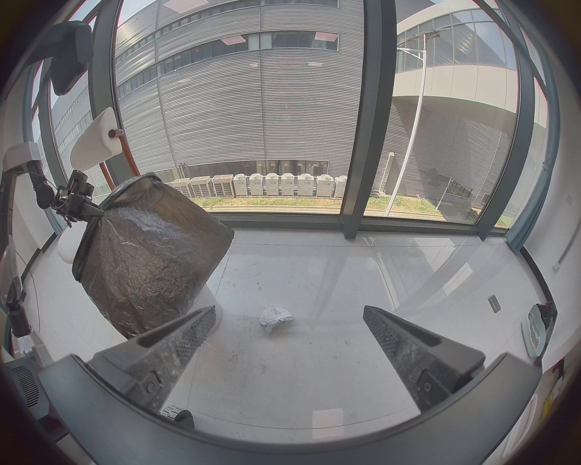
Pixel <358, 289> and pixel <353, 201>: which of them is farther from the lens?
pixel <353, 201>
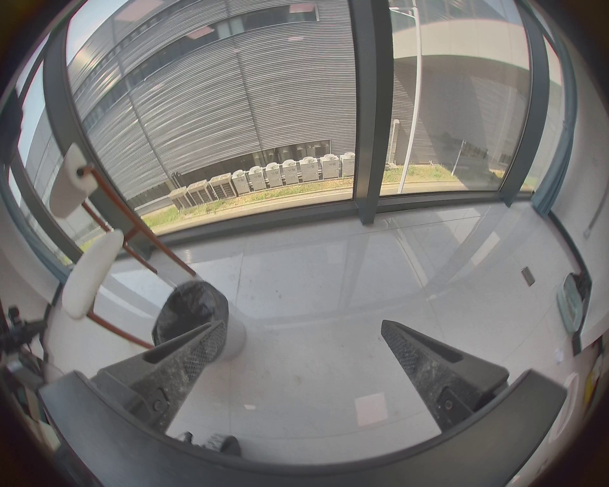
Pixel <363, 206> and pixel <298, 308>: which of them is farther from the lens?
pixel <363, 206>
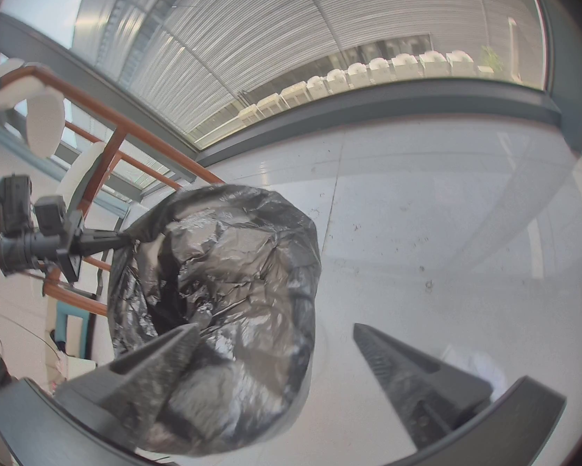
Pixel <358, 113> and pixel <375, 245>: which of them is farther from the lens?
pixel <358, 113>
